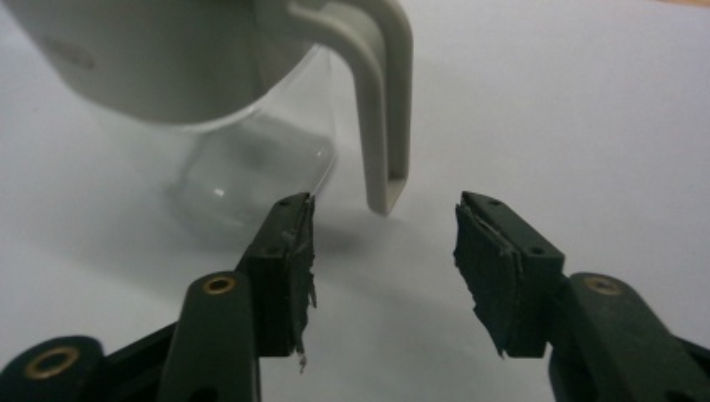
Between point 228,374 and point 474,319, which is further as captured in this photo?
point 474,319

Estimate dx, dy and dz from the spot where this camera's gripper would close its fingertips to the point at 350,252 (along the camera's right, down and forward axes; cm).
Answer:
(-1.0, 1.5, 3.8)

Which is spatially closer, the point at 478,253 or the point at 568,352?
the point at 568,352

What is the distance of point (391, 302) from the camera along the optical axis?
0.14m

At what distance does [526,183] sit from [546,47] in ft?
0.38

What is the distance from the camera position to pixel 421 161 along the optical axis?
0.583ft

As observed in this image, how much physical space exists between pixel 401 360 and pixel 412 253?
0.138ft

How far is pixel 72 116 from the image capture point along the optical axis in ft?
0.66

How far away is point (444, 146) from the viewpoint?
0.18 meters

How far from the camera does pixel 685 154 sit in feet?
0.58

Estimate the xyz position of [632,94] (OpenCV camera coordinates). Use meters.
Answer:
(0.156, -0.060, 0.203)

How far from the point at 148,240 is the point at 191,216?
2.0 centimetres

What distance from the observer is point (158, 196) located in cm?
16.8

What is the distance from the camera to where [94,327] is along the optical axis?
135 millimetres

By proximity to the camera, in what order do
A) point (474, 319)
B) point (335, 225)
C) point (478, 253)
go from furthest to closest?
1. point (335, 225)
2. point (474, 319)
3. point (478, 253)

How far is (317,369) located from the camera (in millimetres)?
126

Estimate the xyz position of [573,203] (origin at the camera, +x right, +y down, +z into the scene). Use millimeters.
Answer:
(98, 1, 162)

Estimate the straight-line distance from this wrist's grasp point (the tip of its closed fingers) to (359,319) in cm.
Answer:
4.4

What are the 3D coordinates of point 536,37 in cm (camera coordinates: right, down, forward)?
(11.9, -10.7, 23.7)

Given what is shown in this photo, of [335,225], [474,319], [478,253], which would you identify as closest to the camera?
[478,253]

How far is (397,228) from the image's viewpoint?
0.16 m

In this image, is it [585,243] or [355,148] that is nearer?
[585,243]

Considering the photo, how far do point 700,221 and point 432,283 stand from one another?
4.77 inches

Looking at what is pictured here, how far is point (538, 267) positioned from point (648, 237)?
12.3cm

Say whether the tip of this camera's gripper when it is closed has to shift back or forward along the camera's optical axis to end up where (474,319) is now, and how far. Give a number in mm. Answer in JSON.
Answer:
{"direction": "forward", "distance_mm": 22}

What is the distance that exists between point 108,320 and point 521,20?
290mm

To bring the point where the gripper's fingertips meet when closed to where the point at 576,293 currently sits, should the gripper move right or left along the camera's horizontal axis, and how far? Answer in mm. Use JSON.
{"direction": "right", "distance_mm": 30}
